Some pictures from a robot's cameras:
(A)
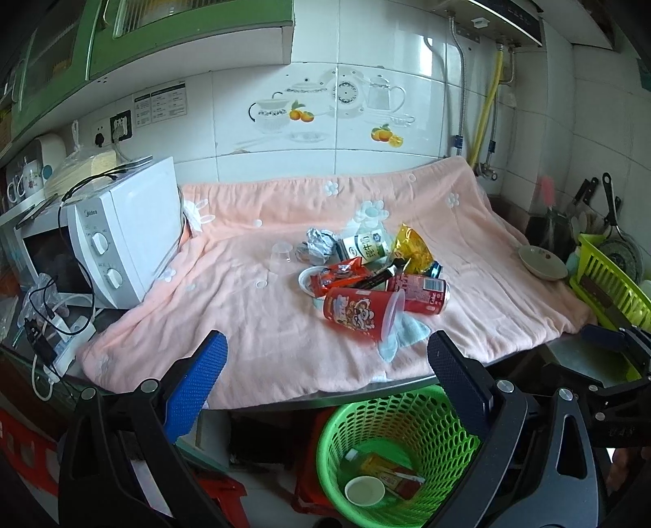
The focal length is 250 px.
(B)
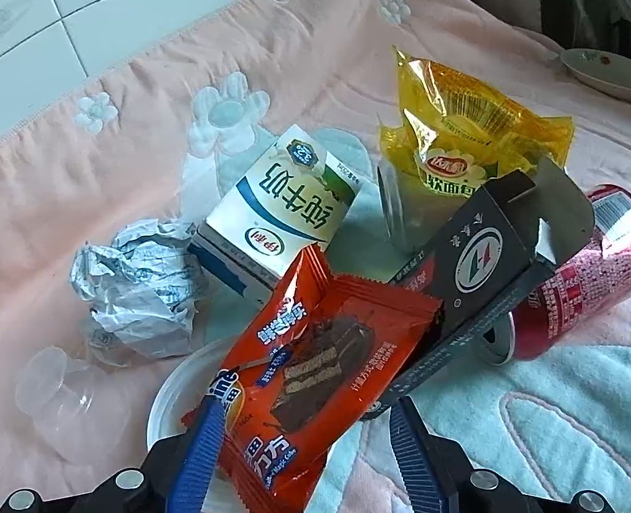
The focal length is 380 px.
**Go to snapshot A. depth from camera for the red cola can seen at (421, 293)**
Its depth is about 39.6 centimetres.

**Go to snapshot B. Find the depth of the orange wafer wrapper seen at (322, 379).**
That's 13.5 centimetres.

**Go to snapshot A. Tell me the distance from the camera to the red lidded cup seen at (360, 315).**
I'd estimate 35.3 centimetres.

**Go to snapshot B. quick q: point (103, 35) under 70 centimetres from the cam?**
Yes

